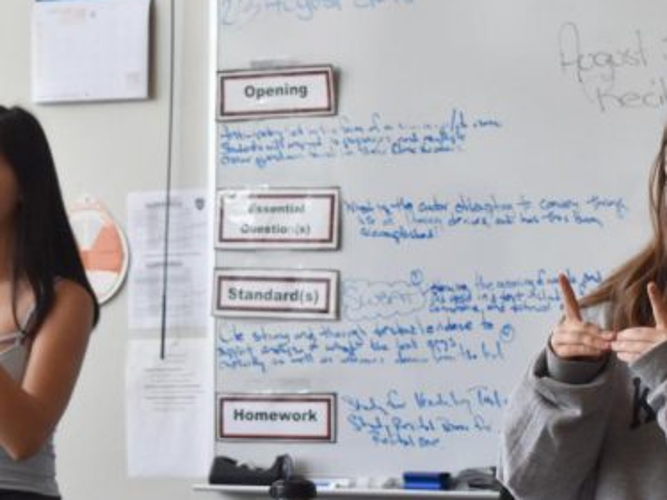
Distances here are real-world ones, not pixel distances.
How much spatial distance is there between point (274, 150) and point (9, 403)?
129cm

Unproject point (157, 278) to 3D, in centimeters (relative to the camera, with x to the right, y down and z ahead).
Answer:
(-37, 6, 412)

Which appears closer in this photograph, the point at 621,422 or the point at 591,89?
the point at 621,422

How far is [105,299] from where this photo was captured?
13.6 ft

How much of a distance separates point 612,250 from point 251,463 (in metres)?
0.85

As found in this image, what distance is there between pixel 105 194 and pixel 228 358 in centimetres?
46

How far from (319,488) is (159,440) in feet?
1.36

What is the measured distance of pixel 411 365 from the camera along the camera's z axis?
153 inches

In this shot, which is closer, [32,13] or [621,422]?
[621,422]

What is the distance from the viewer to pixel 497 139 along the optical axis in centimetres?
387

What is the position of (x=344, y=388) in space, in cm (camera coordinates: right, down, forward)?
(2, 28, 394)

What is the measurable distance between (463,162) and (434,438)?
546 mm

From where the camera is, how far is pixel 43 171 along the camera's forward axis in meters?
3.06

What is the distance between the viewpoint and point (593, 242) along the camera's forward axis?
379 cm

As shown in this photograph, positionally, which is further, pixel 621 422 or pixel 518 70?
pixel 518 70

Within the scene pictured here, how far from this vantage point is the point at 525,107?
152 inches

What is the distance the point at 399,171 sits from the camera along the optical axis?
3.93 meters

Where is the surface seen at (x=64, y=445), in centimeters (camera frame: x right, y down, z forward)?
(-58, 42, 419)

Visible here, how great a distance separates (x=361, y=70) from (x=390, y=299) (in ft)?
1.54

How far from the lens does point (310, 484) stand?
2.35 meters

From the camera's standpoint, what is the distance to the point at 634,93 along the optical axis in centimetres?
377
